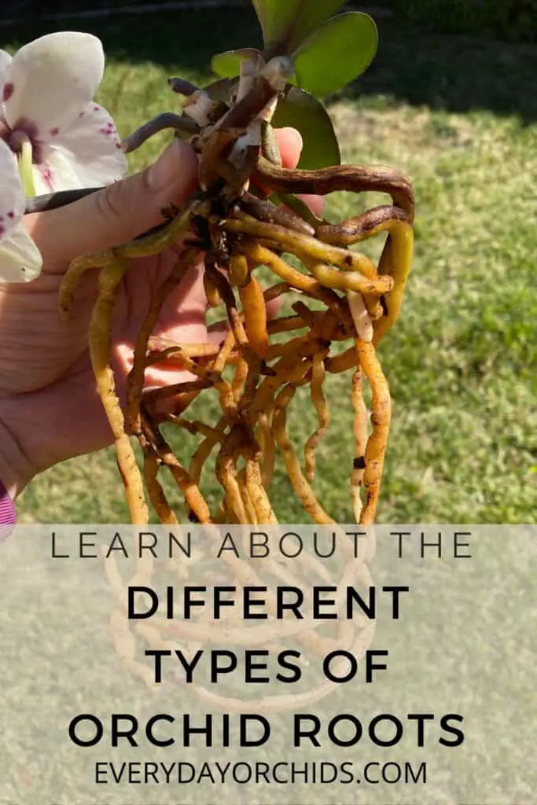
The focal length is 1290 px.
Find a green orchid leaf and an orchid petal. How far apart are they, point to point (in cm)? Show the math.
Green orchid leaf: at (336, 53), depth ≈ 48.4 cm
Orchid petal: at (84, 154), depth ≈ 47.8 cm
Difference across the image ≈ 10.2 cm
Depth difference = 48.4 - 47.8 = 0.6 cm
Straight-line distance = √(difference across the image² + depth difference²) = √(10.2² + 0.6²) = 10.2 cm
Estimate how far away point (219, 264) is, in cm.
44.7
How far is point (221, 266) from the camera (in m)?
0.447
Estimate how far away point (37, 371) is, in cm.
61.6
